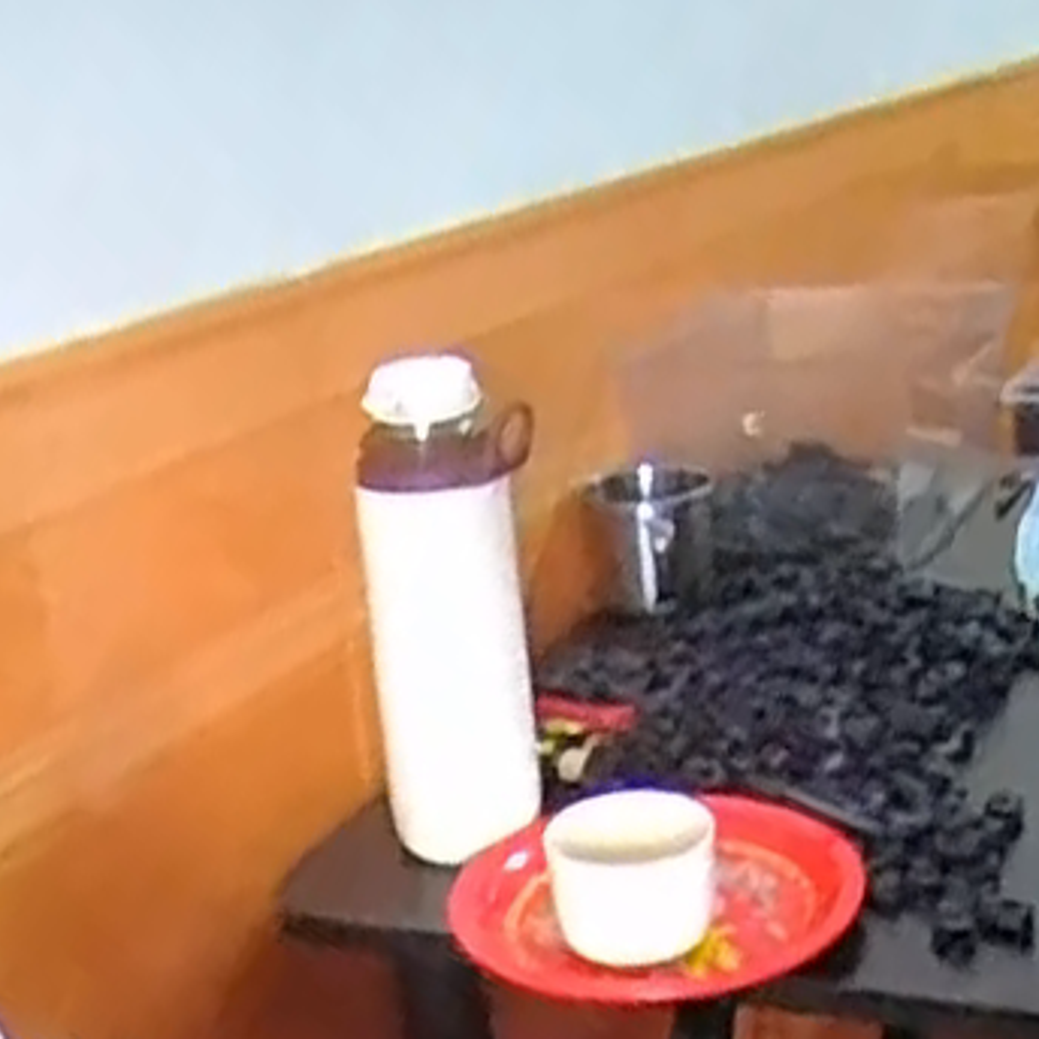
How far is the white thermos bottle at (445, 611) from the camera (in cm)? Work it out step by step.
Edges: (441, 353), (451, 866)
Physical span ≈ 22.8 cm
Span in the image = √((451 - 441)² + (866 - 353)²) = 513 px
Focal length ≈ 1860 px
Distance from the camera = focal length × physical span / span in the image = 1860 × 22.8 / 513 = 82.7 cm
